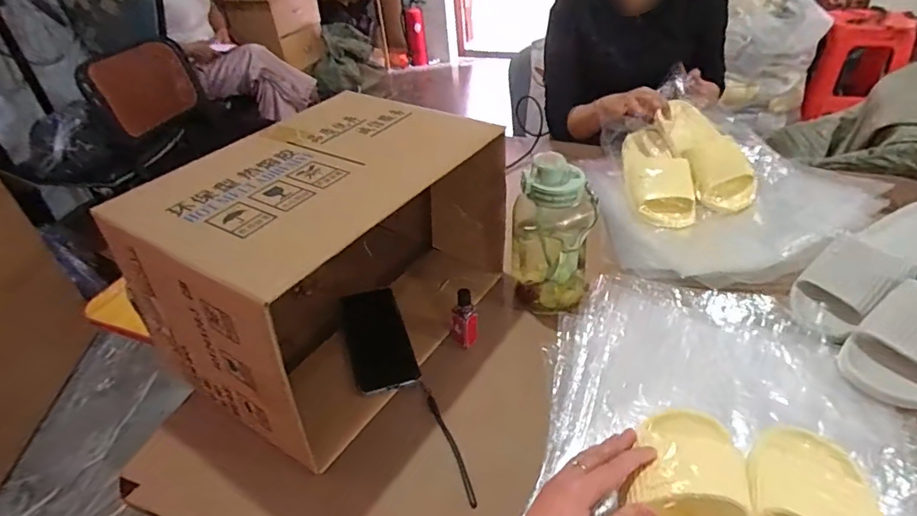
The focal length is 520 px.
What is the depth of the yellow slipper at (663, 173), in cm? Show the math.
Edges: (643, 128), (663, 227)
Real span parallel to the image plane ≈ 18.3 cm
Span in the image = √((663 - 643)² + (227 - 128)²) = 101 px
Depth = focal length · real span / span in the image = 520 · 18.3 / 101 = 94.2 cm
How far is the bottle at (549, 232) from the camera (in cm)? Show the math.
Edges: (557, 152), (534, 313)
Real span parallel to the image plane ≈ 21.9 cm
Span in the image = √((557 - 534)² + (313 - 152)²) = 163 px
Depth = focal length · real span / span in the image = 520 · 21.9 / 163 = 69.9 cm
